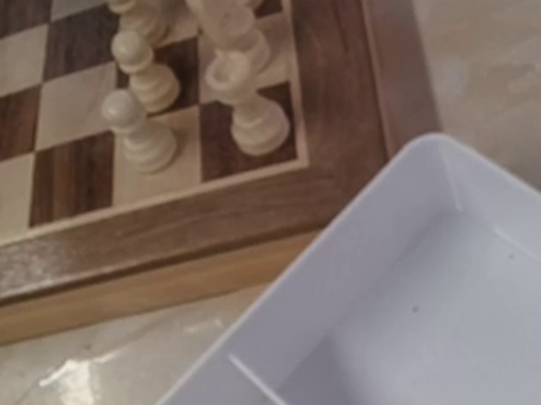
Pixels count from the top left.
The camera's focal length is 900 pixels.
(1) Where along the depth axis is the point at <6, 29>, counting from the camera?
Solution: Somewhere near 339 millimetres.
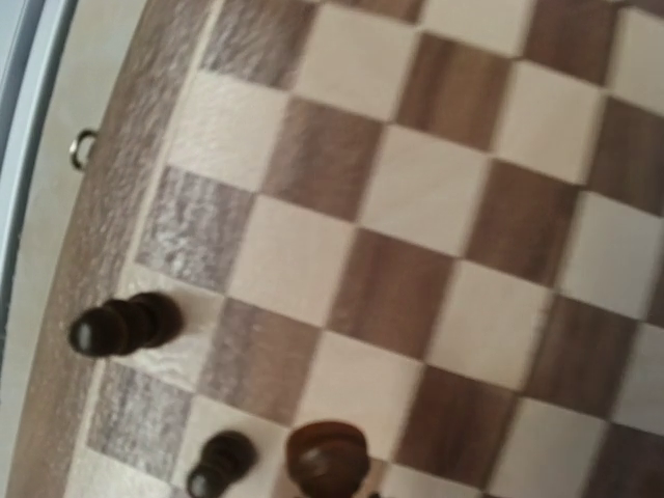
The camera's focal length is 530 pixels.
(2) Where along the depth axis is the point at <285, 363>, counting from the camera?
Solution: Somewhere near 148 millimetres.
